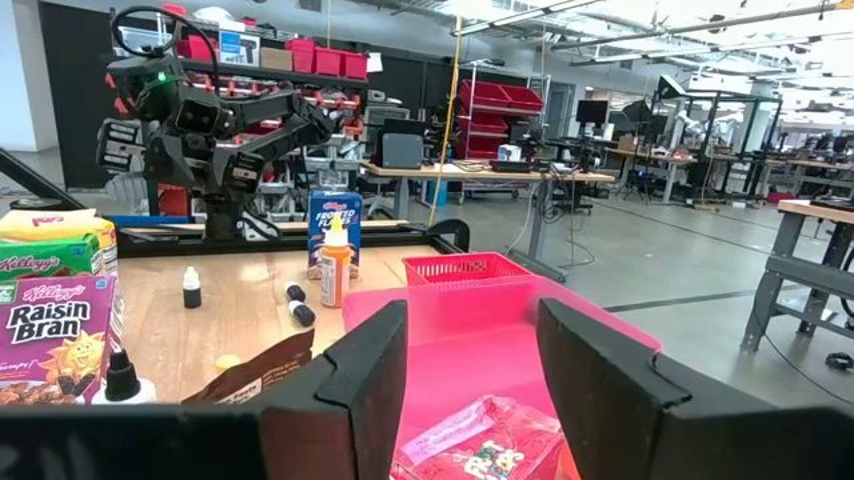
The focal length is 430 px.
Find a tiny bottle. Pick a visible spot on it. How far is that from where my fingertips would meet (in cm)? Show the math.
Where the fingertips would meet: at (470, 315), depth: about 10.9 cm
Tiny bottle: at (336, 244), depth: about 52.5 cm
Ahead = object depth - fingertip depth = 52.5 - 10.9 = 41.6 cm
Right of the fingertips: about -12.2 cm
Down from the fingertips: about -1.5 cm
Total distance = sqrt(ahead^2 + right^2 + down^2) = sqrt(41.6^2 + (-12.2)^2 + (-1.5)^2) = 43.4 cm
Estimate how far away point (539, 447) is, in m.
0.179
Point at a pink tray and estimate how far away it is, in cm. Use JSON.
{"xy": [473, 354], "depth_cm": 47.0}
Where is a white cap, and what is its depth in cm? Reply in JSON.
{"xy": [191, 275], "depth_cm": 50.6}
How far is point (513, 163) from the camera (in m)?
2.750
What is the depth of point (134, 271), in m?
0.596
